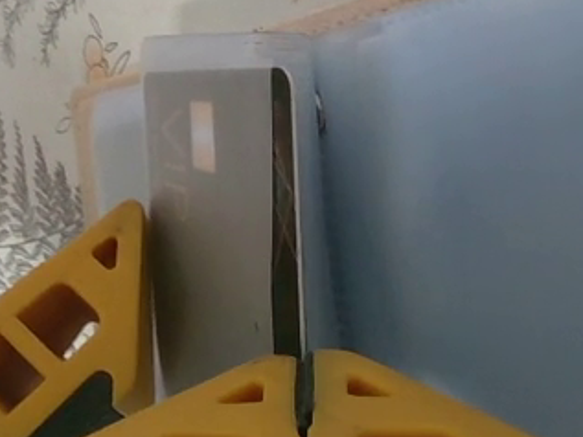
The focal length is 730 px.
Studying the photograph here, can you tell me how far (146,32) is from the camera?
15.1cm

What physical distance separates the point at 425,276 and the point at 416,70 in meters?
0.029

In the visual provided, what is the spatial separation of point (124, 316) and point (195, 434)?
0.167ft

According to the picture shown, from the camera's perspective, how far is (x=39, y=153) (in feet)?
0.655

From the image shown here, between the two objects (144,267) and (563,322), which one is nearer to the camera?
(563,322)

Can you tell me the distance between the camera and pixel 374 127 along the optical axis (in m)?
0.105

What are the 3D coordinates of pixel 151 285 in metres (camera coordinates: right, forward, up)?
(-0.025, 0.135, -0.012)

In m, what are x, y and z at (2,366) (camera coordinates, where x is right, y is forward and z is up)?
(-0.045, 0.117, -0.023)

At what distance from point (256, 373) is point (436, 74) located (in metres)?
0.045

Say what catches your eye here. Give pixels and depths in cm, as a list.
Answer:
- card holder (539, 241): 8.9 cm
- grey credit card (205, 223): 12.0 cm

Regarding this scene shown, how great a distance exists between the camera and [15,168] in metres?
0.213

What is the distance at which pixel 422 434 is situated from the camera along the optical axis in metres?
0.074

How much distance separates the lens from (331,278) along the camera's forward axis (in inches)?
4.54

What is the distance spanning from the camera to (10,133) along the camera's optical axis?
212 millimetres

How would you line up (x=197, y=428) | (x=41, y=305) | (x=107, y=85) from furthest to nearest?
(x=107, y=85) > (x=41, y=305) > (x=197, y=428)

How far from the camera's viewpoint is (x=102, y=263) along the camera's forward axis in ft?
0.428

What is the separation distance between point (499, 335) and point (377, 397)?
0.074ft
